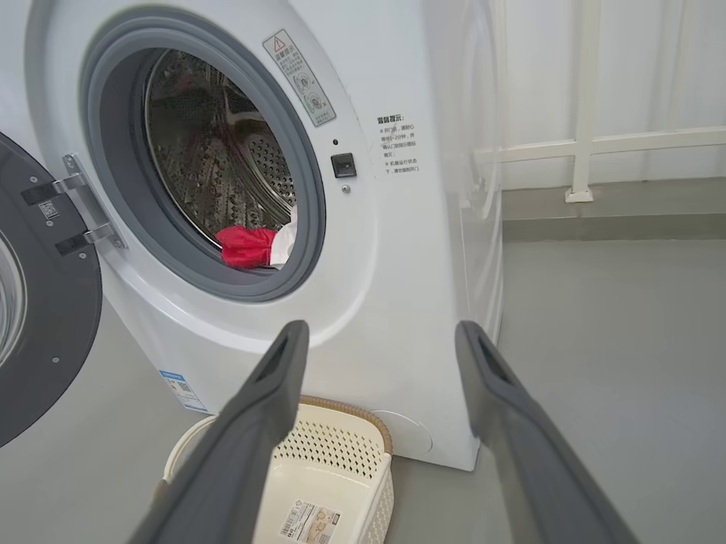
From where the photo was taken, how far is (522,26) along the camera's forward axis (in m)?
0.998

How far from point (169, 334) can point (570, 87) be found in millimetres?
1140

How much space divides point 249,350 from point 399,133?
38.6cm

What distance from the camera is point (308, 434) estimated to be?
0.577m

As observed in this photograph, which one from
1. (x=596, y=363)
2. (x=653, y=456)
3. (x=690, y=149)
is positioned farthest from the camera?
(x=690, y=149)

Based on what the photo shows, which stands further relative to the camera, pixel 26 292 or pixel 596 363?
pixel 596 363

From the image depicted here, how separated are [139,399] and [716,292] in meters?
1.317

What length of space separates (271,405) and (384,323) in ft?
1.134

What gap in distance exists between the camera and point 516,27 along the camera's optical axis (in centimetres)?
100.4

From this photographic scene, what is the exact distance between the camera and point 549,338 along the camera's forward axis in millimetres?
749

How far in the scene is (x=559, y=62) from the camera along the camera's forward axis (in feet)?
3.293

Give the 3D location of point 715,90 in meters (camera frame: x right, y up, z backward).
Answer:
(0.879, 0.456, -0.911)

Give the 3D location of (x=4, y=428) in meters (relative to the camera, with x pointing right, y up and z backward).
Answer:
(-0.474, -0.206, -0.464)

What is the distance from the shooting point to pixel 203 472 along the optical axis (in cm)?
5.9

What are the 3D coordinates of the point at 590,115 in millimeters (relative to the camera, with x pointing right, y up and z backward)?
(606, 417, -1005)

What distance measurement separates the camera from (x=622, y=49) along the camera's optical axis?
0.946 meters

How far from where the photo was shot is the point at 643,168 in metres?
1.090

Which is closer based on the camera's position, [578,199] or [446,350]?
[446,350]

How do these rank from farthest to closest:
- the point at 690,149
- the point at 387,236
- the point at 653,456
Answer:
the point at 690,149 → the point at 653,456 → the point at 387,236

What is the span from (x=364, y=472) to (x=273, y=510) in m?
0.151

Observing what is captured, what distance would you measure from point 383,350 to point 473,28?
36.3 cm

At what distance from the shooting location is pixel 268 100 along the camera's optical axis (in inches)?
13.88

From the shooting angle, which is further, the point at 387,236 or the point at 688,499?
the point at 688,499
